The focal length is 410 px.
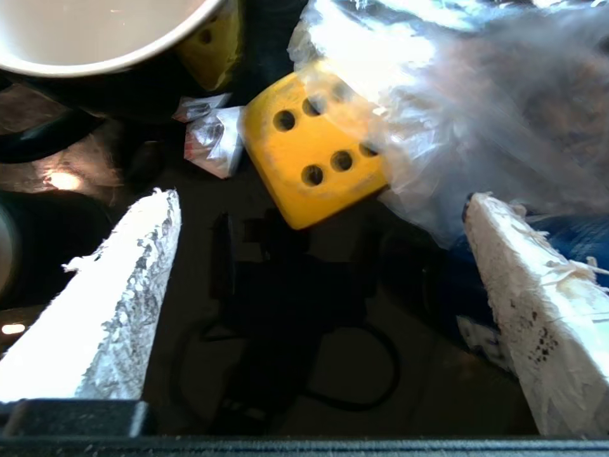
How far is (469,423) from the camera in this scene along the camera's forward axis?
0.200 metres

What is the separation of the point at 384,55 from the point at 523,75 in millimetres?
55

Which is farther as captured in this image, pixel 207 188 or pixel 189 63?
pixel 207 188

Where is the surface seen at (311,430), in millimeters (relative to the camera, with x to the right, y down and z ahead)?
(3, 96, 194)

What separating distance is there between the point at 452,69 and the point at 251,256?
119 millimetres

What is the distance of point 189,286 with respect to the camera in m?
0.195

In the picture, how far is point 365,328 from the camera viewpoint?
0.200 m

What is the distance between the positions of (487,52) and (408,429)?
0.171 meters

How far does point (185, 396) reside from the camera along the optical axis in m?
0.192

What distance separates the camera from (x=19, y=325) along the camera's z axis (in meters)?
0.185

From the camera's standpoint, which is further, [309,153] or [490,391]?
[490,391]

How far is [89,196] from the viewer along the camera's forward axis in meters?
0.194

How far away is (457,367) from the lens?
0.662ft

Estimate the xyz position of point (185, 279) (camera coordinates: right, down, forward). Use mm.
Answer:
(-58, 25, 195)

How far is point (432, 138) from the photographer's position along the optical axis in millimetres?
155

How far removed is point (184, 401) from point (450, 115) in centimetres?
17.3

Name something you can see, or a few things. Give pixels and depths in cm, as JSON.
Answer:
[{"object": "yellow die", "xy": [313, 152], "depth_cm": 15.2}]
